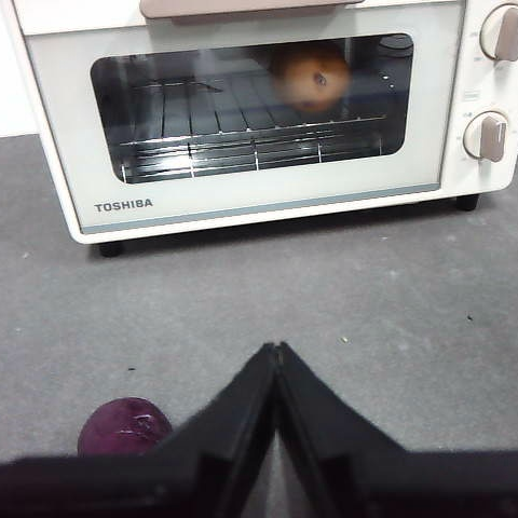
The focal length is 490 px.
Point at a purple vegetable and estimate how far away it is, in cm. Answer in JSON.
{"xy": [128, 425], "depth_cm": 21.2}
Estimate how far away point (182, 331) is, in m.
0.33
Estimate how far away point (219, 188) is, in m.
0.38
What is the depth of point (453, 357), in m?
0.29
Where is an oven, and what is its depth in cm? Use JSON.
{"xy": [368, 105], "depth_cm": 36.7}
